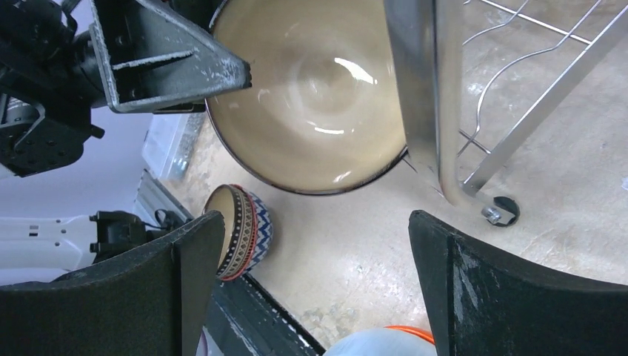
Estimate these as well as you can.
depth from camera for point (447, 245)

Roughly 106 millimetres.

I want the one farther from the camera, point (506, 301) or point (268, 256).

Point (268, 256) is farther.

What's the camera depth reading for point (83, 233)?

Estimated at 427 millimetres.

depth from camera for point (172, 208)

It's 630 millimetres away.

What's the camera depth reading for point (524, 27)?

It's roughly 255 millimetres from the lens.

